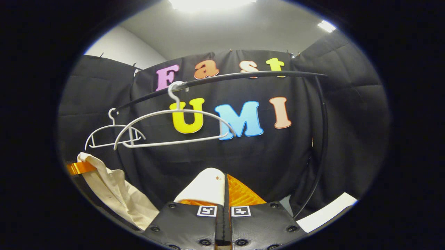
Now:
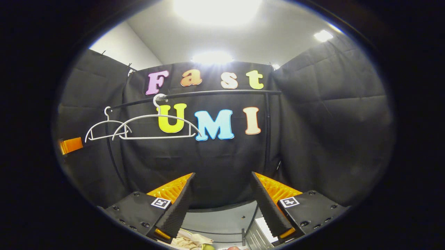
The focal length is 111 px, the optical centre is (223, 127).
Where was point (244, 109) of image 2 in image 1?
[270, 100]
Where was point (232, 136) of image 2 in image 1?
[261, 131]
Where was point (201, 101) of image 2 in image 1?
[220, 94]
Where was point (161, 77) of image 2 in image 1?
[171, 72]
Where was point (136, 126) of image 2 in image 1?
[147, 129]
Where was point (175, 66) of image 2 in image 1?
[185, 59]
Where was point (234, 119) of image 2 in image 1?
[261, 112]
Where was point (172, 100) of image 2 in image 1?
[188, 95]
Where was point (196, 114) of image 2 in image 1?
[216, 108]
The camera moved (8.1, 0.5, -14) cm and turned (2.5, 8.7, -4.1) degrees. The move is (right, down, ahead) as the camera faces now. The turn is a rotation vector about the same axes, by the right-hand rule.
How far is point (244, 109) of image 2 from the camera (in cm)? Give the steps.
In image 1: (270, 100)
Lens distortion: too large to triangulate
Estimated depth ~ 102.3 cm
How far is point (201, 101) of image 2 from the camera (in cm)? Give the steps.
In image 1: (220, 94)
Lens distortion: too large to triangulate
Estimated depth ~ 99.5 cm
